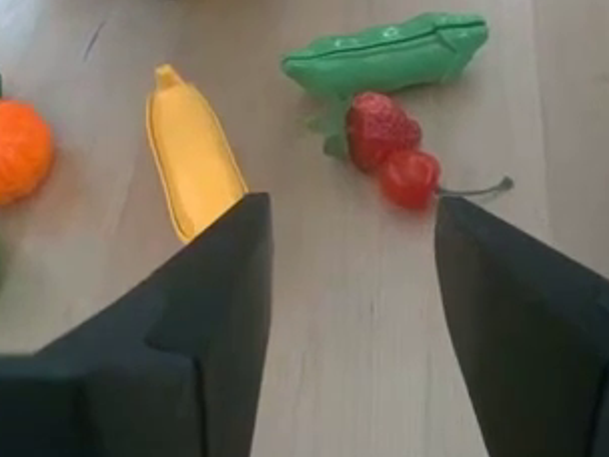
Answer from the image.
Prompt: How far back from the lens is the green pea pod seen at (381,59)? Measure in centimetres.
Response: Approximately 29.5 centimetres.

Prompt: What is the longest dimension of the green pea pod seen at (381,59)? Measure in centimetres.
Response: I'd put the green pea pod seen at (381,59) at 9.0 centimetres.

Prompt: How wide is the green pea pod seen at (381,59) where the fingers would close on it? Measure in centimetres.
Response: 3.0 centimetres wide.

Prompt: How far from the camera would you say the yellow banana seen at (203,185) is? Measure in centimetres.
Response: Around 26.7 centimetres.

